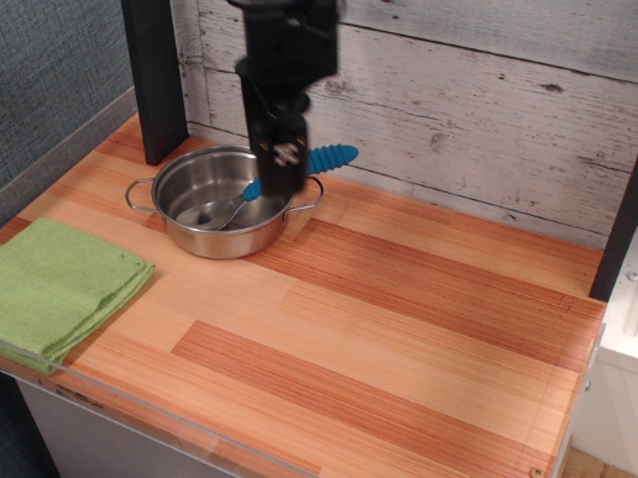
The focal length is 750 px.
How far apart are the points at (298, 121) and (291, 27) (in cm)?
4.6
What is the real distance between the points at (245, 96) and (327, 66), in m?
0.068
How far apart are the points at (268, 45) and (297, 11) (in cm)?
2.2
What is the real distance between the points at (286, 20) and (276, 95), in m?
0.037
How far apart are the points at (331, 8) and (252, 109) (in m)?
0.094
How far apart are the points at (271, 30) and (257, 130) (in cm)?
5.0
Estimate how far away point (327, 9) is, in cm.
37.7
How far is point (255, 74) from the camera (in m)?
0.394
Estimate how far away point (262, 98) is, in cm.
38.2
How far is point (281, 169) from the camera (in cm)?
41.5
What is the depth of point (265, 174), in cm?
40.6
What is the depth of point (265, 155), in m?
0.396
